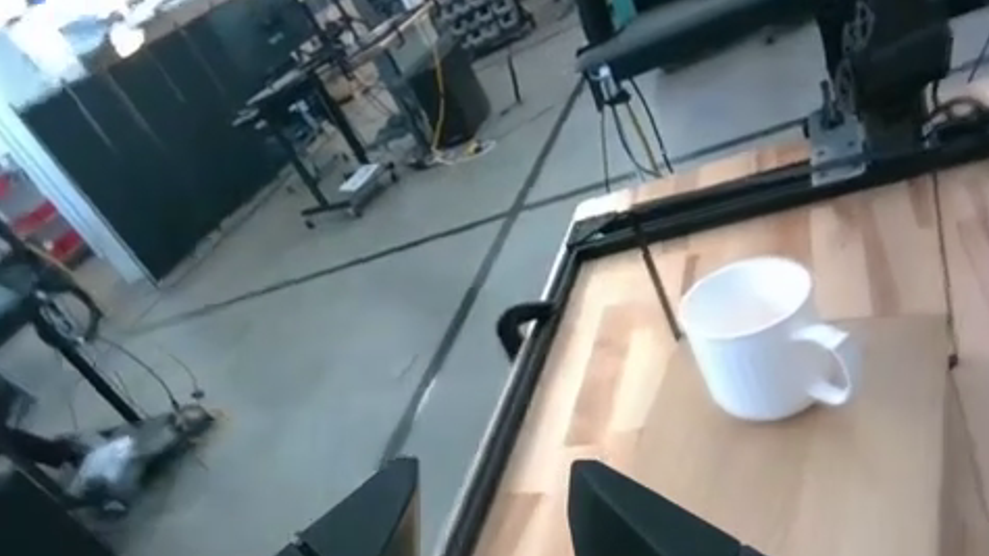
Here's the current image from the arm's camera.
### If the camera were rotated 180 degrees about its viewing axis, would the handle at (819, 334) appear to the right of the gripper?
no

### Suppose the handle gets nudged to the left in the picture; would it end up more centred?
yes

